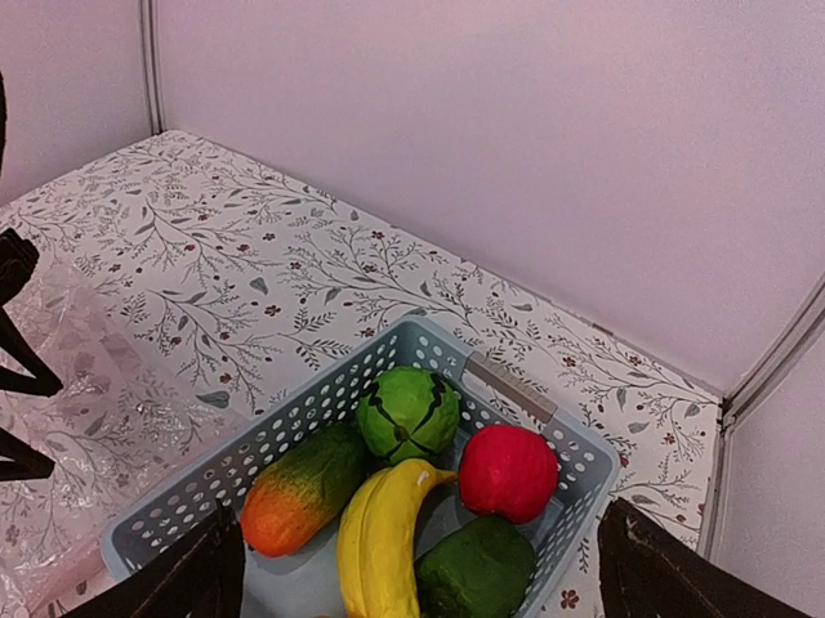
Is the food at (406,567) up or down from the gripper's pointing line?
down
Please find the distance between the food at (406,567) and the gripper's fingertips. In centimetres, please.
17.1
